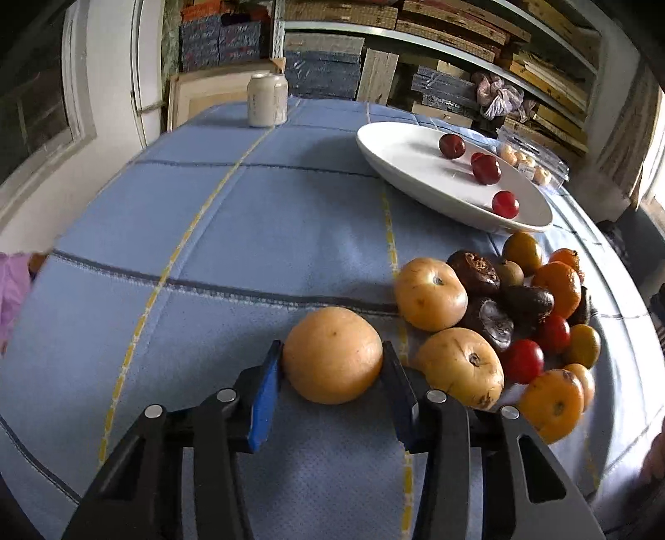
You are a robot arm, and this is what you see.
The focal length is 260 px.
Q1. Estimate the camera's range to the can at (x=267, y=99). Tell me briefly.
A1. In camera coordinates, the can at (x=267, y=99) has a depth of 29.9 centimeters.

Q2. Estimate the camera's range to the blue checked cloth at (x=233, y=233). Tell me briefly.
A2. In camera coordinates, the blue checked cloth at (x=233, y=233) has a depth of 17.7 centimeters.

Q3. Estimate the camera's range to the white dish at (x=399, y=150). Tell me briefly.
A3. In camera coordinates, the white dish at (x=399, y=150) has a depth of 29.8 centimeters.

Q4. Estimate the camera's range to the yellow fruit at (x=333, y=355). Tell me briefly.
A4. In camera coordinates, the yellow fruit at (x=333, y=355) has a depth of 9.7 centimeters.

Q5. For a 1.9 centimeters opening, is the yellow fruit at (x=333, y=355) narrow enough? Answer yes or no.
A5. no

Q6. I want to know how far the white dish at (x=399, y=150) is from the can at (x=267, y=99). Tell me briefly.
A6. Going straight from the white dish at (x=399, y=150) to the can at (x=267, y=99) covers 21.0 centimeters.

